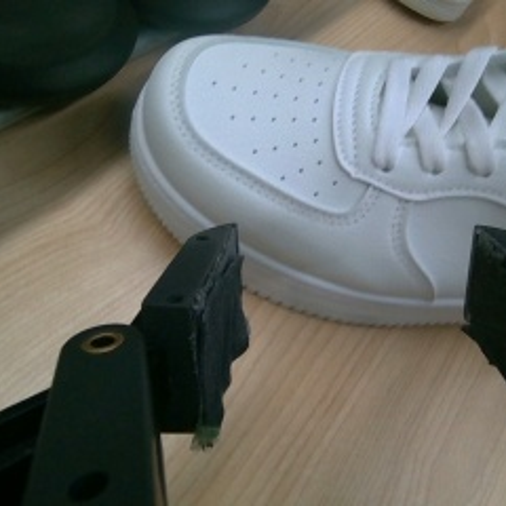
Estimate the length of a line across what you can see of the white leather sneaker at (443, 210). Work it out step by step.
Actual size ≈ 10.5 cm
Endpoints: (443, 55), (443, 321)
Apparent size = 321 − 55 = 266 px
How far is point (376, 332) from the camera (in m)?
0.206
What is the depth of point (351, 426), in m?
0.183
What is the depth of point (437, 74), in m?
0.167
